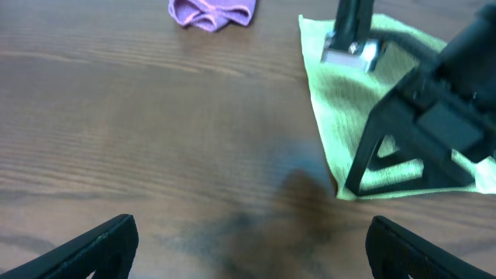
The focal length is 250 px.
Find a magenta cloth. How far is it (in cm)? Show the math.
Location: (205, 14)
Edge pixels: (171, 15), (252, 15)
Size in the image = 252 - 171 = 81 px
Real size ≈ 12.2 cm
Depth = focal length × real size / size in the image = 250 × 12.2 / 81 = 37.7 cm
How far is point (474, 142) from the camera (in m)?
0.14
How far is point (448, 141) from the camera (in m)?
0.14
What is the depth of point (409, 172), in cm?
25.6
